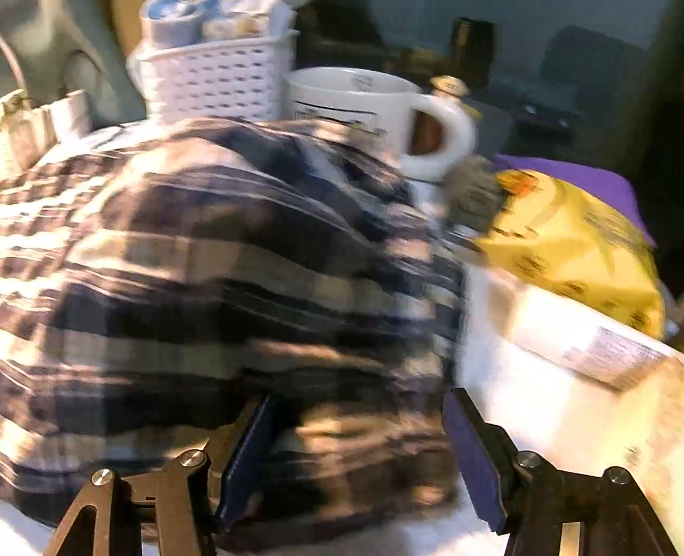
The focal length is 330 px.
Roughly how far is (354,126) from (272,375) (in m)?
0.16

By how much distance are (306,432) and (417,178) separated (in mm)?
210

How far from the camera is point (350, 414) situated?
0.345ft

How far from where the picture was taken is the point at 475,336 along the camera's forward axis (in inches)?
6.19

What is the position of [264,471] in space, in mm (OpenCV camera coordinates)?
(-25, 60, 89)

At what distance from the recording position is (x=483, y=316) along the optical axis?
166 mm

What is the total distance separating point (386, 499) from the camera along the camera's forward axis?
94mm

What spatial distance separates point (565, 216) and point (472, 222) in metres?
0.06

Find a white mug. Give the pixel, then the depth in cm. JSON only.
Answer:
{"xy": [364, 106], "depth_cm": 19.3}

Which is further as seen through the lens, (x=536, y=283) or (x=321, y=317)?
(x=536, y=283)

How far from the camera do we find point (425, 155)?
0.24 metres

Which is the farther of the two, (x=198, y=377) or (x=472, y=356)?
(x=472, y=356)

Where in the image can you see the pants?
[193,278]

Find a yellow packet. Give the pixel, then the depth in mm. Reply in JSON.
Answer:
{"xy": [573, 246], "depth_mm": 138}

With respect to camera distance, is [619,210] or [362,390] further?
[619,210]

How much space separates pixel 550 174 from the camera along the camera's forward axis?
0.25 metres

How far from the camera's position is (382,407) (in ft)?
0.36

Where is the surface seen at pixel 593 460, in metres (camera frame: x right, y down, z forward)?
(0.122, 0.086, 0.107)

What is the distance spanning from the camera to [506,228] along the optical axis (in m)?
0.17

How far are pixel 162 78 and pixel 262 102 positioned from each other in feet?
0.23

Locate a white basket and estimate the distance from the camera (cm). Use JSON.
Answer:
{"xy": [214, 82], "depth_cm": 17.2}
